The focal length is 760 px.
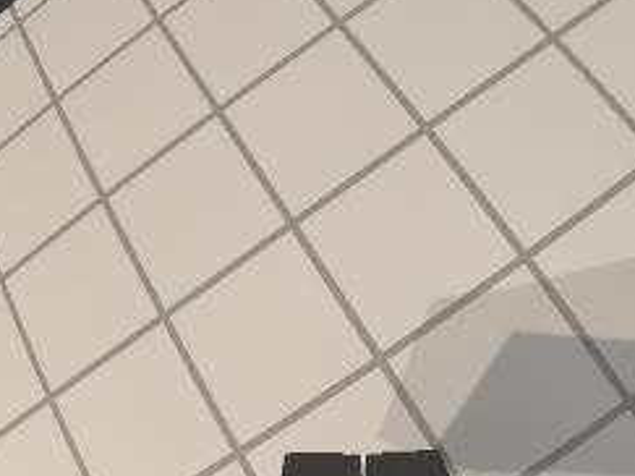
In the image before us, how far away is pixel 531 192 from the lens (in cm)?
13.3

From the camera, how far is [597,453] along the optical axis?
117 mm

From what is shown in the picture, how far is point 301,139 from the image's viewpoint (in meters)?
0.15

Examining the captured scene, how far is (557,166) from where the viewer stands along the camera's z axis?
0.436 feet

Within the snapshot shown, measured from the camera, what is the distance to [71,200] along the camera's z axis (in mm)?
161

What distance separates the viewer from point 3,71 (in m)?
0.18
